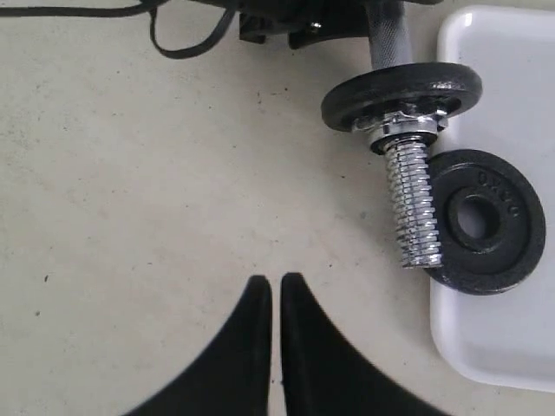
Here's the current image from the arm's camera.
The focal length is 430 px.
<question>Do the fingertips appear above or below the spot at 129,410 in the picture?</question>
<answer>In the picture, the fingertips are above the spot at 129,410.</answer>
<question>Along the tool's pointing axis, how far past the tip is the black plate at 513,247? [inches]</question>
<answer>5.3 inches along the approach axis.</answer>
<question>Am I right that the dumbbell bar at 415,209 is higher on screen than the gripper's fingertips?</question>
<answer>Yes.</answer>
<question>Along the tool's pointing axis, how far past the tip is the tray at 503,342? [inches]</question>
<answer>4.6 inches along the approach axis.</answer>
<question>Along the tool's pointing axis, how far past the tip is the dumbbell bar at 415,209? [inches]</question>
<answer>4.2 inches along the approach axis.</answer>
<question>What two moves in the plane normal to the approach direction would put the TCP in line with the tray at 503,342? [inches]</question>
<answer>Just 5.7 inches right and 4.5 inches down.</answer>
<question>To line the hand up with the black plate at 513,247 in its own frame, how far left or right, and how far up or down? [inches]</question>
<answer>It's 5.9 inches right and 2.2 inches down in the gripper's frame.</answer>
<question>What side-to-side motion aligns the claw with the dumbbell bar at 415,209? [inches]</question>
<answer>That's 3.0 inches right.</answer>
